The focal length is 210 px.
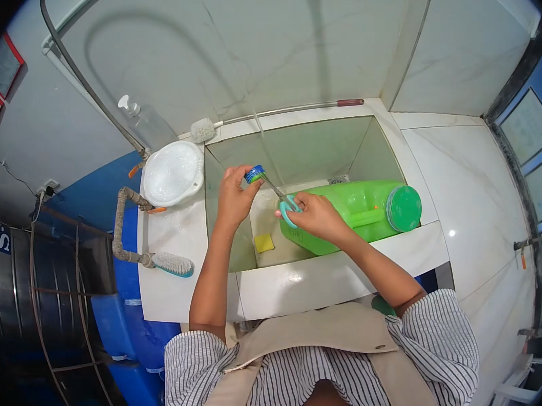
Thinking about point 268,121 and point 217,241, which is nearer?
point 217,241

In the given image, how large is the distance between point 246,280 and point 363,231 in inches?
12.78

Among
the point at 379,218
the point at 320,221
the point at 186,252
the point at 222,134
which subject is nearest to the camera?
the point at 320,221

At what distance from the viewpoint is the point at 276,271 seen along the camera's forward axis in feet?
1.597

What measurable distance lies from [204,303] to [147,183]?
388 mm

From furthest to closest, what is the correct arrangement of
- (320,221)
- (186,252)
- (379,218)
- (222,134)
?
(222,134), (186,252), (379,218), (320,221)

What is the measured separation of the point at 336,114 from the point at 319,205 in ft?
1.367

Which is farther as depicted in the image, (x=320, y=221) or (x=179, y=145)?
(x=179, y=145)

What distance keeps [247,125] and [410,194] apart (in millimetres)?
531

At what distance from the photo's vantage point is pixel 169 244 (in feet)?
1.767

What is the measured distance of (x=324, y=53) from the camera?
458mm

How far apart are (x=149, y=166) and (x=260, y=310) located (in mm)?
508

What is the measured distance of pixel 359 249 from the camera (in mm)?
317

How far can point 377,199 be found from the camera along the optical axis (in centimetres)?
48.4

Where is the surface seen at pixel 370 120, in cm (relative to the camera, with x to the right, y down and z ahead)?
(34.4, -29.1, 63.2)

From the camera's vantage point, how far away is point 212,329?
0.335m

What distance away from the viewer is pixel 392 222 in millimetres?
457

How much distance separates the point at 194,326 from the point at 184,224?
0.300 m

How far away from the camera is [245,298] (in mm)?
475

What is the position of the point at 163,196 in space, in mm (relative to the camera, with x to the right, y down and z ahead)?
(-296, -17, 518)

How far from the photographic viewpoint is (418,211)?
0.457 metres

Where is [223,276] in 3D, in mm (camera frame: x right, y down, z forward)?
(-87, 133, 355)
